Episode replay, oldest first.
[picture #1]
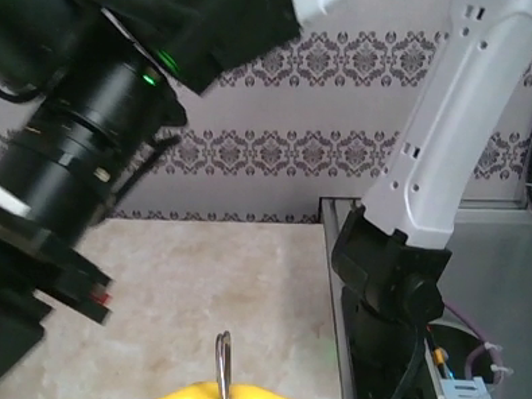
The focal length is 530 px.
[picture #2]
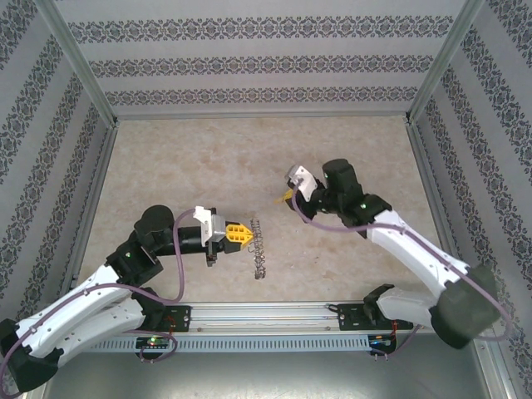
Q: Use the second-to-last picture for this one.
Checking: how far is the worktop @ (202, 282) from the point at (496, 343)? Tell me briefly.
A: roughly 31.6 cm
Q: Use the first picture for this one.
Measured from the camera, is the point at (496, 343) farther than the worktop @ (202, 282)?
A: no
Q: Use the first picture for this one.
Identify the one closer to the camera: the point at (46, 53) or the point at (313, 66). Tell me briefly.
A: The point at (46, 53) is nearer the lens.
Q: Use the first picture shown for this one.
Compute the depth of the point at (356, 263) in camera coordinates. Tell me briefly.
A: 45.0 cm, roughly.
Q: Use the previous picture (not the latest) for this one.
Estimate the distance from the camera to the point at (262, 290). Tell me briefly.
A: Looks like 60.8 cm.
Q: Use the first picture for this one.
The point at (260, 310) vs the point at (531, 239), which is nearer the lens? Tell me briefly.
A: I'd say the point at (260, 310).
